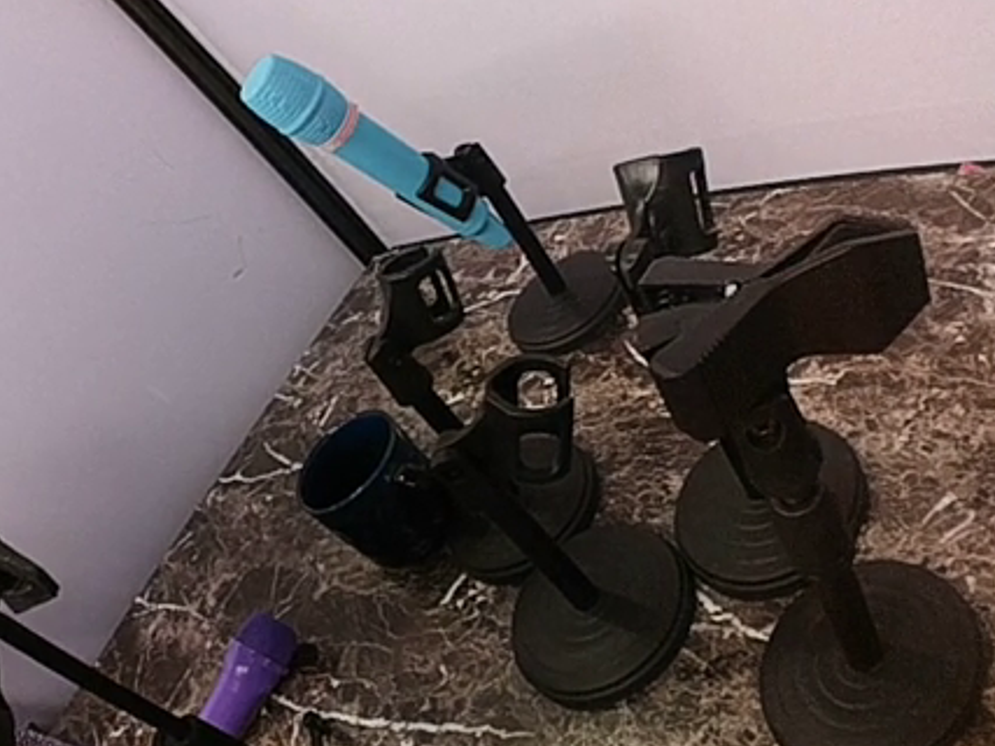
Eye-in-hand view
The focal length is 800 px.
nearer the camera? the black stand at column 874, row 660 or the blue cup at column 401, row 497 the black stand
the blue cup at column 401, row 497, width about 7.6 centimeters
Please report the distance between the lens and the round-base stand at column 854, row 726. about 28.8 centimeters
